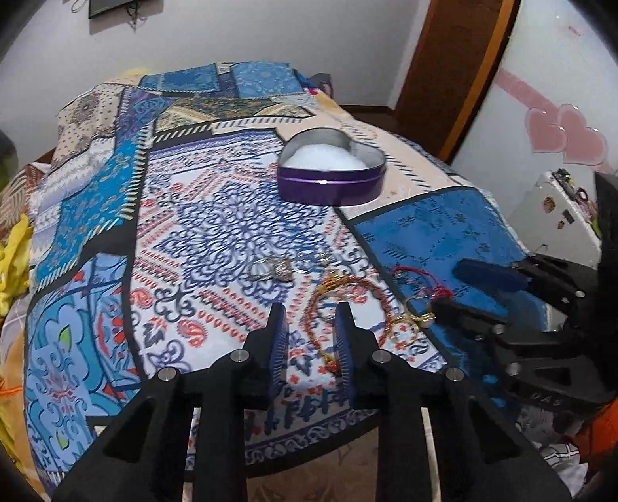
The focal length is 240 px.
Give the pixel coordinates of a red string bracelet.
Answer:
(418, 275)

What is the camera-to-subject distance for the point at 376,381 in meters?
0.07

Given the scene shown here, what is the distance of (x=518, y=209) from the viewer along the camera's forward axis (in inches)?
31.51

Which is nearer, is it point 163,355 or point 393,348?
point 163,355

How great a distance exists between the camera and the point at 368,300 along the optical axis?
0.15 metres

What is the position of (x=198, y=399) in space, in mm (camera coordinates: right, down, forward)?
(-35, 47, 61)

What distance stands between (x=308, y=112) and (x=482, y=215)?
0.980 feet

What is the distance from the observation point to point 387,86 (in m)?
1.75

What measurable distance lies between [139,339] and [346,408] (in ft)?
0.38

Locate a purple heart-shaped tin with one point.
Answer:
(331,189)

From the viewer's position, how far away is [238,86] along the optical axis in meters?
0.57

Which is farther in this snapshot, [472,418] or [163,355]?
[163,355]

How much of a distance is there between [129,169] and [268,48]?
1425 millimetres

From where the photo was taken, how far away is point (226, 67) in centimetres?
60.0

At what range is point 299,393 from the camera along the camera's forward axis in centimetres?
10.9

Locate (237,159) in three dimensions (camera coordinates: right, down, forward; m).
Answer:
(-0.081, -0.104, 0.255)

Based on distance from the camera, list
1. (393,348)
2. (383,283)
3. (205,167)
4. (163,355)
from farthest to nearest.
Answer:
(205,167) > (383,283) > (393,348) > (163,355)

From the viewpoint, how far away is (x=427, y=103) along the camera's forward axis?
5.047 feet

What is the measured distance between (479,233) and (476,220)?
0.02 m

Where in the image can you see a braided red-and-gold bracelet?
[366,285]
